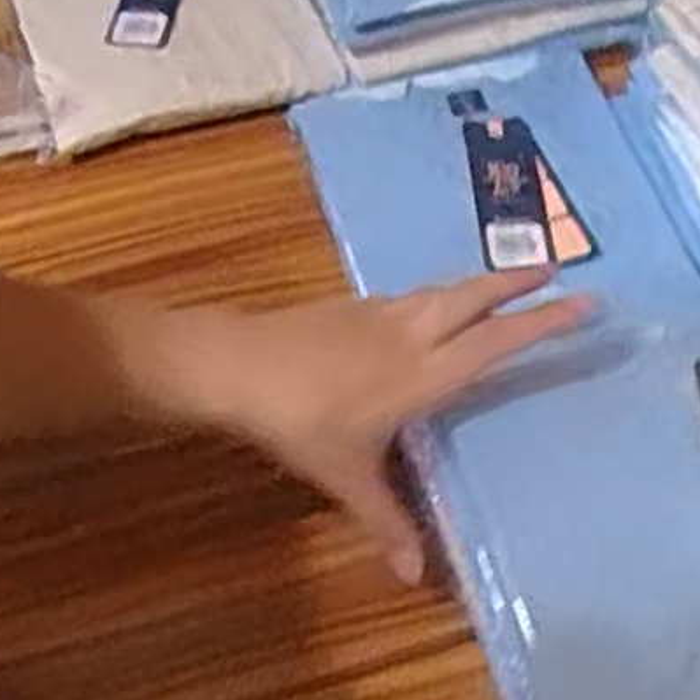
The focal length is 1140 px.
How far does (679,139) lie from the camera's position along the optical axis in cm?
70.7

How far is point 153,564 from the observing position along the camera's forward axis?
610 millimetres

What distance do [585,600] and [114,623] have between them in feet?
0.78

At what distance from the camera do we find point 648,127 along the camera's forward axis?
0.72 m

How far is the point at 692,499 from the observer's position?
549 millimetres

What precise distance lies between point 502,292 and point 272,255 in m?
0.20

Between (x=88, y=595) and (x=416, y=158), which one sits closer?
(x=88, y=595)

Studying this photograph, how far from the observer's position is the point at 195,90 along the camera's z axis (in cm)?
75.1

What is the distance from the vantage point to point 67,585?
604mm

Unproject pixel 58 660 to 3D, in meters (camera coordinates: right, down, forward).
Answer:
(-0.149, 0.159, 0.587)

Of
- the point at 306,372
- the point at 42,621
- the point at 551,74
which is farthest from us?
the point at 551,74

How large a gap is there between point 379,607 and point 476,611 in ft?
0.17

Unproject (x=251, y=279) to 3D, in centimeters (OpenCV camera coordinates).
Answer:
(-6.2, -4.4, 72.0)

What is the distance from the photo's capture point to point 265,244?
72.7 cm

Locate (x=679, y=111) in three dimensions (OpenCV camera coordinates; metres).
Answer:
(0.202, -0.146, 0.705)

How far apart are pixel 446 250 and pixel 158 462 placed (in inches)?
8.61

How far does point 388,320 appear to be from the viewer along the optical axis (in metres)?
0.57

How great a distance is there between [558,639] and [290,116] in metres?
0.39

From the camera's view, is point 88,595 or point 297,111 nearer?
point 88,595

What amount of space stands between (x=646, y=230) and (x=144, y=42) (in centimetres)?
35.9

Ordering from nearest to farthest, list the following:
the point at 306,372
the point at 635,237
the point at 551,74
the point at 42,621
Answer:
the point at 306,372, the point at 42,621, the point at 635,237, the point at 551,74

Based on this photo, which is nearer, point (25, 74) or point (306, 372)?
point (306, 372)

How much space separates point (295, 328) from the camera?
551mm
